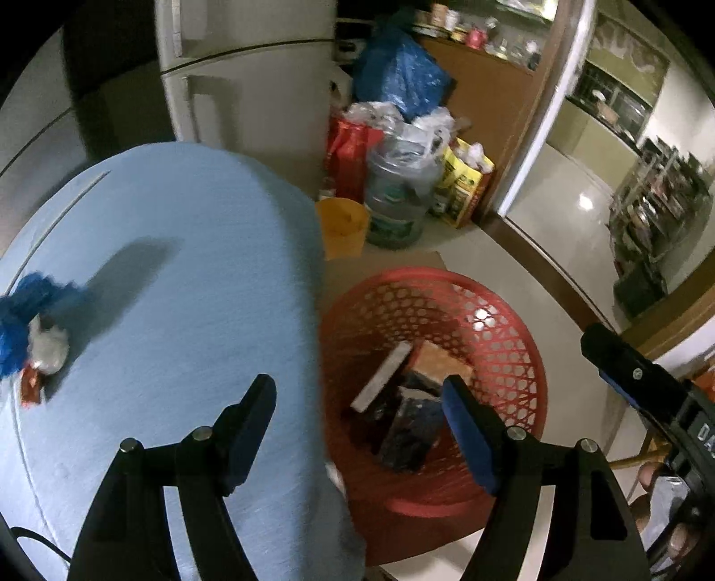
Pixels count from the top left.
**Question:** Pixel [452, 472] — depth in centimetres? No need to be exact.
**Answer:** 24

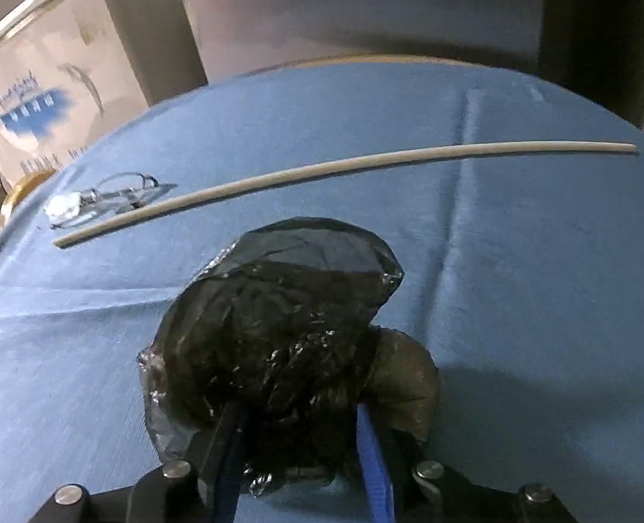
**Question:** Pixel [255, 147] — depth in centimetres? No need to be exact.
**Answer:** 30

